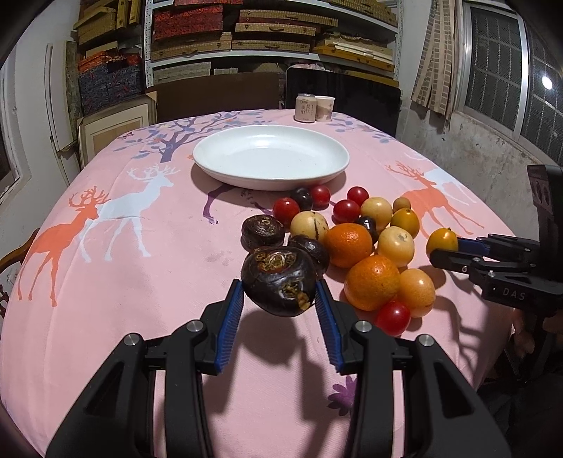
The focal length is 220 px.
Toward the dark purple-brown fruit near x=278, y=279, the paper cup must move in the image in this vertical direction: down.
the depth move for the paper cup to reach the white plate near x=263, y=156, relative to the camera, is closer
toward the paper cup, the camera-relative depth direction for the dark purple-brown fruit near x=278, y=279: farther
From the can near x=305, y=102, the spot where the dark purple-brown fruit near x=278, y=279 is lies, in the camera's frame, 8 cm left, 41 cm down and 46 cm back.
